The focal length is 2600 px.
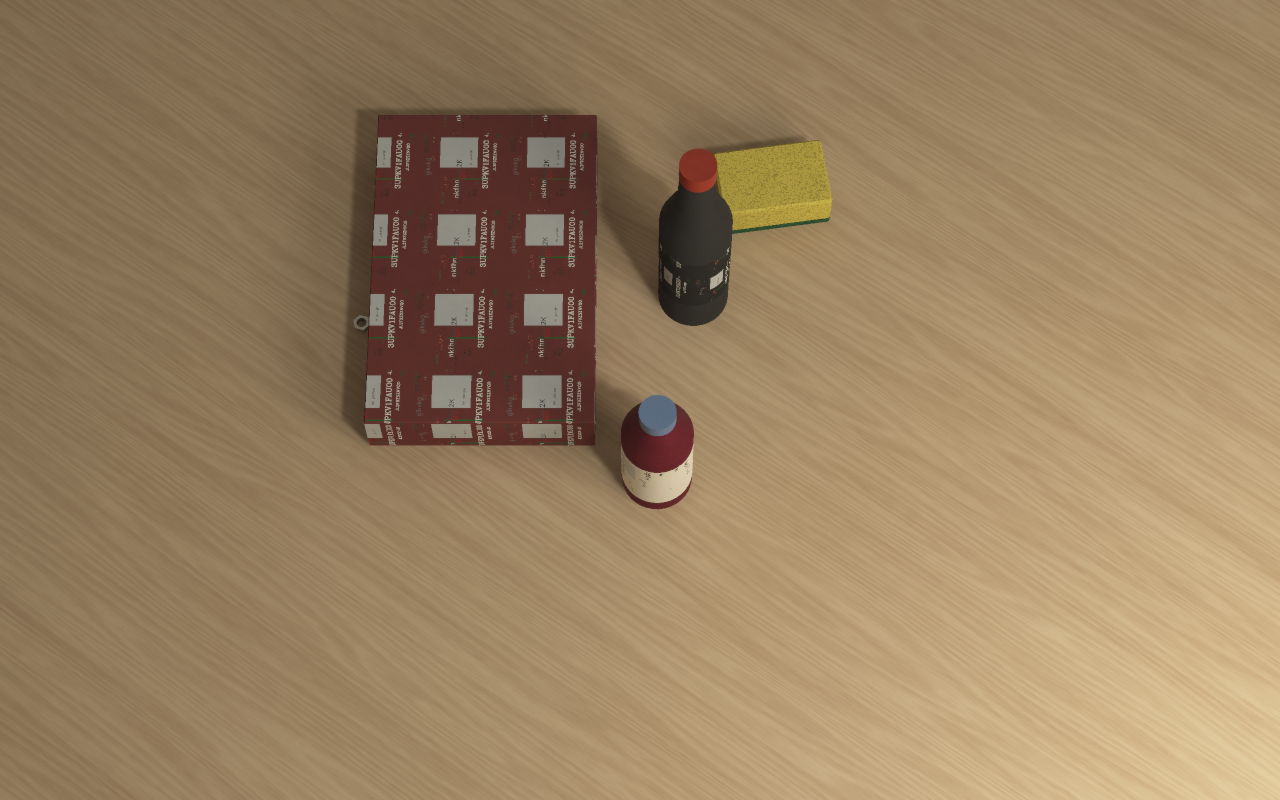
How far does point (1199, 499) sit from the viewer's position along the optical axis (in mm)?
2161

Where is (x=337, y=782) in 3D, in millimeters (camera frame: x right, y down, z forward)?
(-240, 304, 2066)

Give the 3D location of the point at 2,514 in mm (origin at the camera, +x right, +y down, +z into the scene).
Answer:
(-529, 95, 2157)

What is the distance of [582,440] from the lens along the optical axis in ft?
7.117

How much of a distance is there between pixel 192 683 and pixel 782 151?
67.4cm

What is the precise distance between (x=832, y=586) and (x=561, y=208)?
396 millimetres

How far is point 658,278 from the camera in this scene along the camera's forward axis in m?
2.206

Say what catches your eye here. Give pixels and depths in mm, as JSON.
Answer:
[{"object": "sponge", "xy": [775, 186], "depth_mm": 2234}]

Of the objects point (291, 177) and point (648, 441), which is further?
point (291, 177)

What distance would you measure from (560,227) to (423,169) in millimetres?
131

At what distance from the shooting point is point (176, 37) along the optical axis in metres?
2.339

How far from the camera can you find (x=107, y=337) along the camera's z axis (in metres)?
2.221

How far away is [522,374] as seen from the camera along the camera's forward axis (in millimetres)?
2151

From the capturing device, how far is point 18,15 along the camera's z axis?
2349 millimetres

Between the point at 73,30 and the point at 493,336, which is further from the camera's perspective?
the point at 73,30

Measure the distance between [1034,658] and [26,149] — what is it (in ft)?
3.219

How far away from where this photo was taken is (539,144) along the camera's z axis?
223.8 cm

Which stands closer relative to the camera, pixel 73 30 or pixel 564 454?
pixel 564 454
